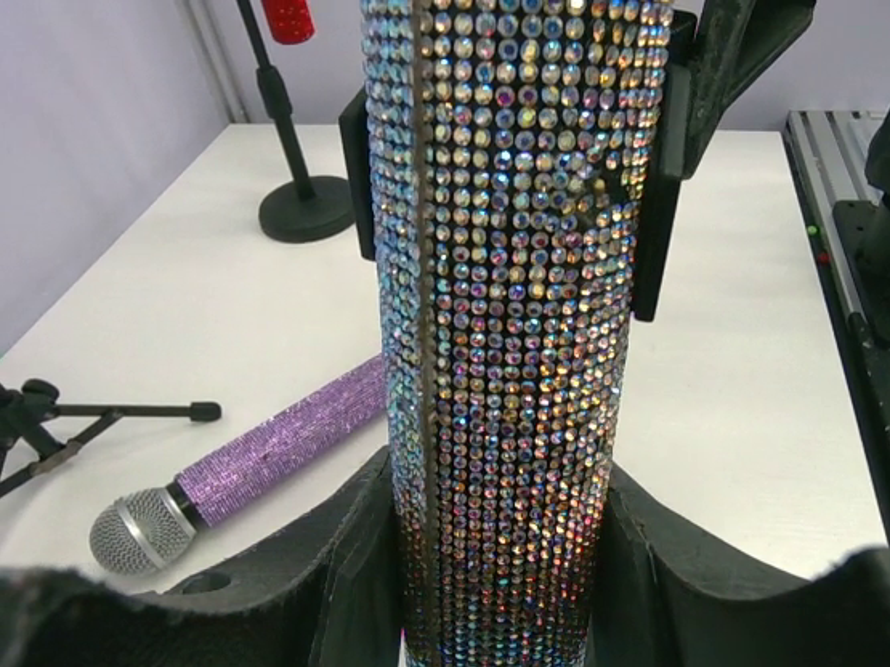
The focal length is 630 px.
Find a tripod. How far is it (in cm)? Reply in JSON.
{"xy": [23, 409], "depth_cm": 40.8}
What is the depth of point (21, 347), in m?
0.551
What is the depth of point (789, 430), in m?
0.439
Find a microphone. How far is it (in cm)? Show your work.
Location: (291, 23)
Edge pixels: (268, 22), (313, 22)
Size in pixels = 313 - 268 = 45 px
Real size ≈ 3.9 cm
Distance = focal length × real size / size in pixels = 630 × 3.9 / 45 = 54.6 cm
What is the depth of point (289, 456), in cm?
41.6
